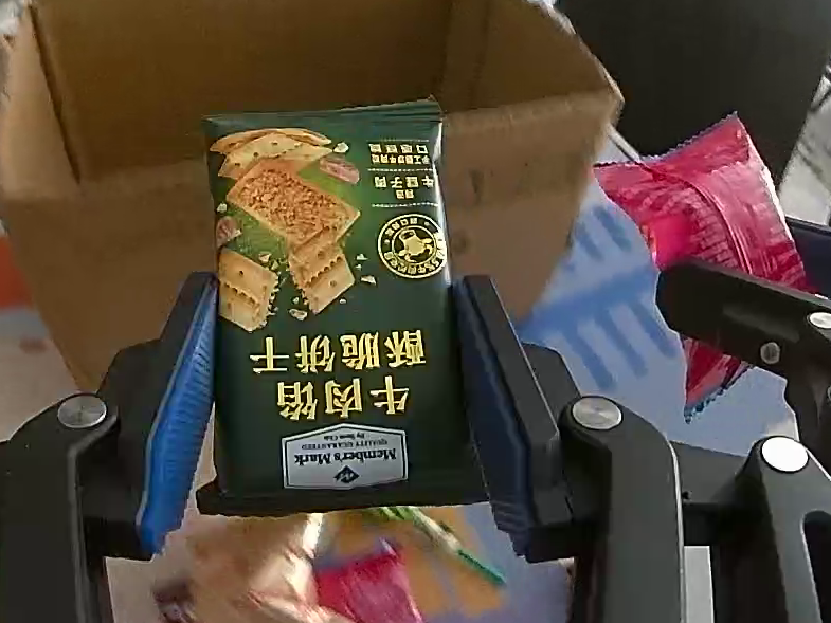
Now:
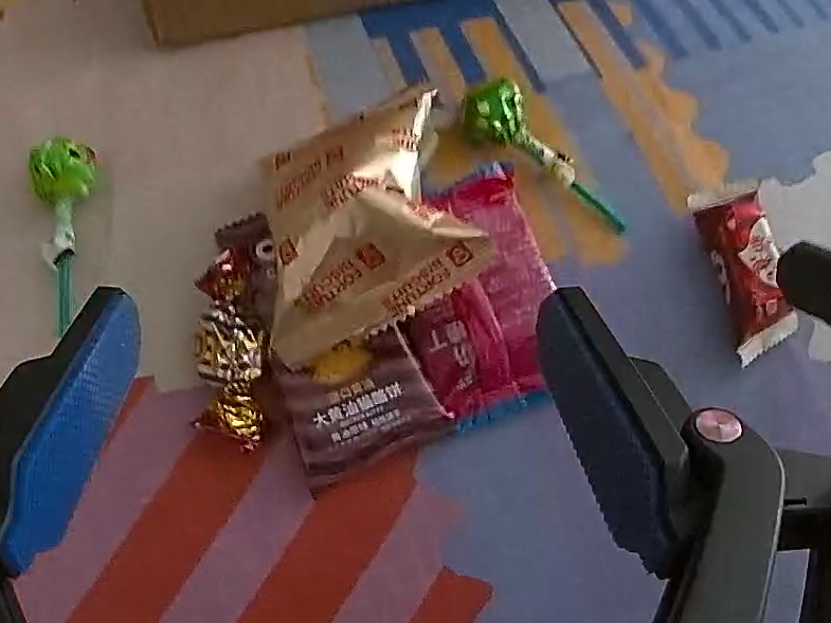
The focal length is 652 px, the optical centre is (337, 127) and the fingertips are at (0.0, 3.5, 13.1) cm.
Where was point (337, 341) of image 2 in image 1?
out of view
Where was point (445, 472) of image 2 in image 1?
out of view
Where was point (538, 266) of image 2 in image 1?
out of view
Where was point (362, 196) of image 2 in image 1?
[260, 606]
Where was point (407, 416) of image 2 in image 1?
out of view
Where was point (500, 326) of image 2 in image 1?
out of view
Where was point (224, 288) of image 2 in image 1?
out of view
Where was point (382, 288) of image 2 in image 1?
out of view
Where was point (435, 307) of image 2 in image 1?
out of view
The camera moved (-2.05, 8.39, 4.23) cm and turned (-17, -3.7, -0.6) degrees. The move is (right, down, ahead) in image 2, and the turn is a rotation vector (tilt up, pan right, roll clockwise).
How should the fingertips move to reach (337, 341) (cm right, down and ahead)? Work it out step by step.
Match in image 1: out of view, so can't triangulate
Estimated depth ≈ 17.7 cm
Right of the camera ≈ 0.0 cm
Down from the camera ≈ 6.0 cm
From the fingertips = (right, down, depth) - fingertips = (0.0, 6.0, 17.7) - (0.0, 3.5, 13.1) = (0.0, 2.5, 4.6) cm
Is that point where the fingertips would close? no
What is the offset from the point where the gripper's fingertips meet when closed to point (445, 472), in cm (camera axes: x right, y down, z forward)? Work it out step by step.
Match in image 1: out of view, so can't triangulate
Estimated depth ≈ 17.5 cm
Right of the camera ≈ 3.2 cm
Down from the camera ≈ 10.4 cm
From the fingertips = (right, down, depth) - fingertips = (3.2, 10.4, 17.5) - (0.0, 3.5, 13.1) = (3.2, 6.9, 4.4) cm
Is that point where the fingertips would close? no
